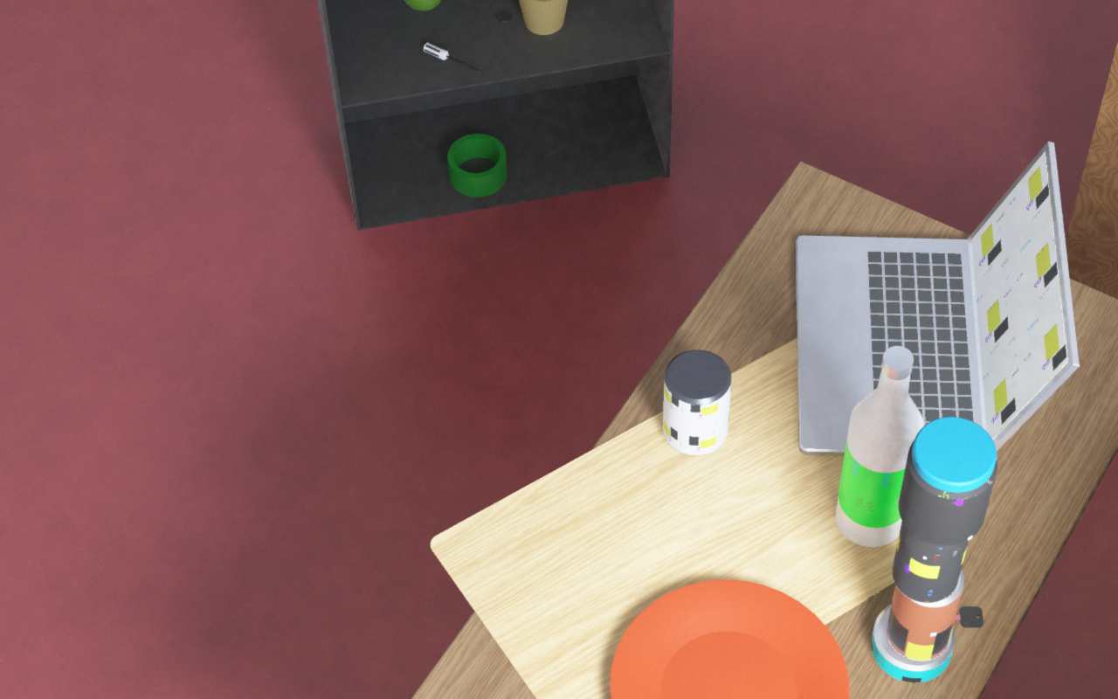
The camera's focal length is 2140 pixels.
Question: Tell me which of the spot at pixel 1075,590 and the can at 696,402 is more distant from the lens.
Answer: the spot at pixel 1075,590

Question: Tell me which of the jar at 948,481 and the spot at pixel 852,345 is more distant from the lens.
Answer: the spot at pixel 852,345

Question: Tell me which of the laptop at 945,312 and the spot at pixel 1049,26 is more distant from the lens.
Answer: the spot at pixel 1049,26

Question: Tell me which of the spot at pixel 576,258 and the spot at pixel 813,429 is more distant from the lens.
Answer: the spot at pixel 576,258

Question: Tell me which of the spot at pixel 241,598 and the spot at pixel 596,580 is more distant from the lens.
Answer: the spot at pixel 241,598

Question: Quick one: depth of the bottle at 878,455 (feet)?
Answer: approx. 7.2 ft

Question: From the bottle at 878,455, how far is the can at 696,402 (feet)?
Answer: approx. 0.7 ft

